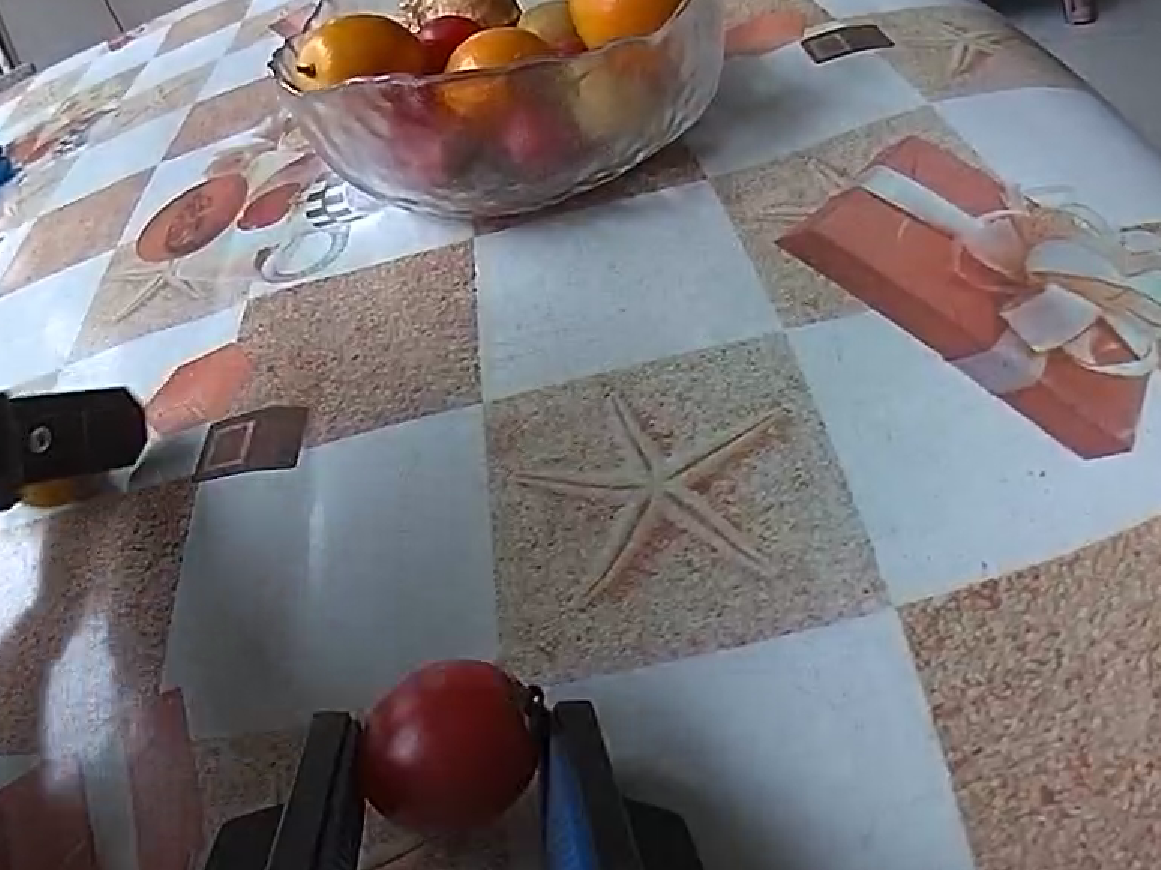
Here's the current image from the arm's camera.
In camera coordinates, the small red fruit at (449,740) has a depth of 10.8 cm.
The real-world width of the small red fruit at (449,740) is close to 2.2 cm.
